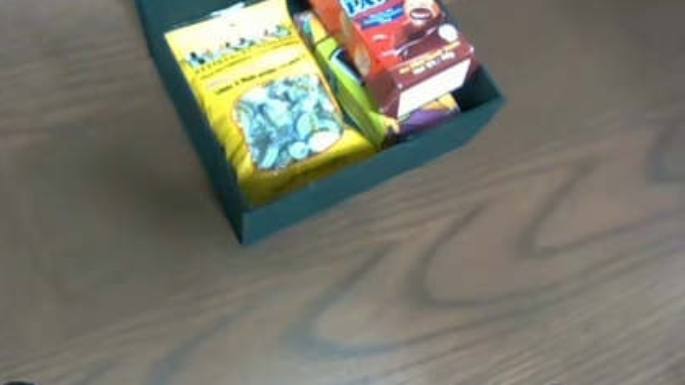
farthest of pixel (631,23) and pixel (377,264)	Pixel (631,23)
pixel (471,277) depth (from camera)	41.7 cm
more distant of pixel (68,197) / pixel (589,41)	Pixel (589,41)
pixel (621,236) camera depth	45.2 cm
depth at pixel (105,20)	43.7 cm
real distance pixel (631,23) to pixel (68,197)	51.7 cm
